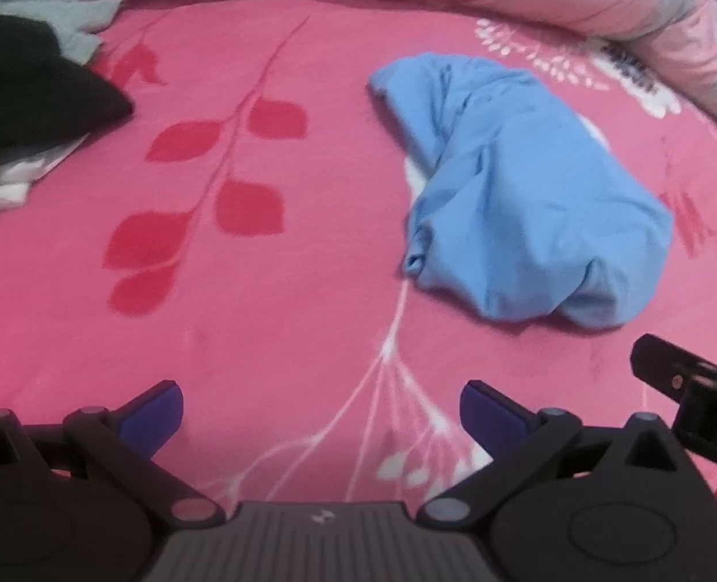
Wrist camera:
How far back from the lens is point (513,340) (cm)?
26.6 centimetres

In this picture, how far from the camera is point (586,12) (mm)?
424 millimetres

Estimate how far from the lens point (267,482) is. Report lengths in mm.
198 millimetres

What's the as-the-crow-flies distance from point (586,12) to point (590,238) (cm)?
41.8 centimetres

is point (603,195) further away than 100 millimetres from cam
Yes

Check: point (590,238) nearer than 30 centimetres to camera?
Yes

